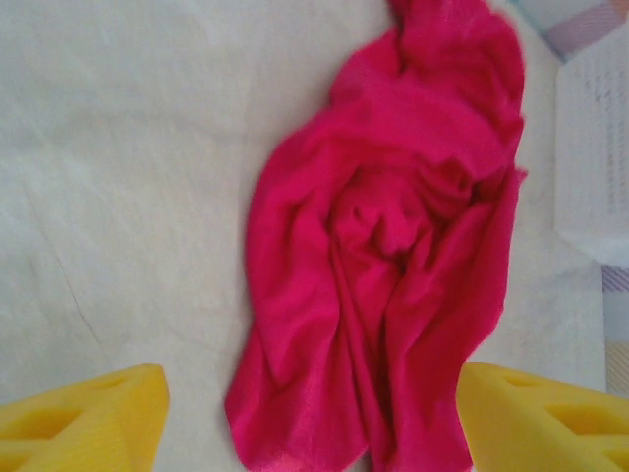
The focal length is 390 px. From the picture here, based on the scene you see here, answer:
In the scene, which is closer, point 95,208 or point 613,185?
point 95,208

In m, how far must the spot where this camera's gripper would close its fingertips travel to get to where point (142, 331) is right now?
0.137

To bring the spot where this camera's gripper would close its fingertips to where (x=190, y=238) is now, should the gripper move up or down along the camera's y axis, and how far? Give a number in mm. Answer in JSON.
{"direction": "up", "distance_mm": 35}

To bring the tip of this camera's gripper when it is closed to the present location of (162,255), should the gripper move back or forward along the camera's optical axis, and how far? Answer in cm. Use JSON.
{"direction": "forward", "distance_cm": 11.5}

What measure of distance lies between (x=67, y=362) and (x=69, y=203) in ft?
0.244

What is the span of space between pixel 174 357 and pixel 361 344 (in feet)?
0.406

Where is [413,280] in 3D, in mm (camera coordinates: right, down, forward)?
(76, 32, 282)

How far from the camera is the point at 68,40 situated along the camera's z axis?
189mm

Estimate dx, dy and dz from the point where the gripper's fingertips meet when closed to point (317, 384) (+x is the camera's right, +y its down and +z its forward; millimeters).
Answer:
(5, 57, 147)

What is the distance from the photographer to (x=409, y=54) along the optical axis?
329 mm

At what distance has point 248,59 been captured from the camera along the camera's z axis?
0.253 m

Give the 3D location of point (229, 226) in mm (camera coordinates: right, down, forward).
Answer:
(-48, -6, 234)

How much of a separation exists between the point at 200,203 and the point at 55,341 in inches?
3.91

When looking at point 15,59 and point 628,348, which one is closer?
point 15,59

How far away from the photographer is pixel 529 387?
0.244 ft

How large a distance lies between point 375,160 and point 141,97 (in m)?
0.150

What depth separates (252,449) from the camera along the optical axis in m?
0.216

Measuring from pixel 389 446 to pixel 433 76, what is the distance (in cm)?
30.2

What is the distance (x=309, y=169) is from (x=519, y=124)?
249 mm

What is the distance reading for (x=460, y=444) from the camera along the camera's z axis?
0.269 metres

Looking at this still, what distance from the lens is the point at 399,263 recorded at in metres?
0.288

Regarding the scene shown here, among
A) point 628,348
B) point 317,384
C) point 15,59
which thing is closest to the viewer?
point 15,59

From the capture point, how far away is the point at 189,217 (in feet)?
0.719

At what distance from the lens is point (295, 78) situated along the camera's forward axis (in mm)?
276

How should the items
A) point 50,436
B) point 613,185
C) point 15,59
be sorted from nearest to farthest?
point 50,436, point 15,59, point 613,185

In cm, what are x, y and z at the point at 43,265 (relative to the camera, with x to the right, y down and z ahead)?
(-12.1, 1.3, 17.4)

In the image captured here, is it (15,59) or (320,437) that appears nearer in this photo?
(15,59)
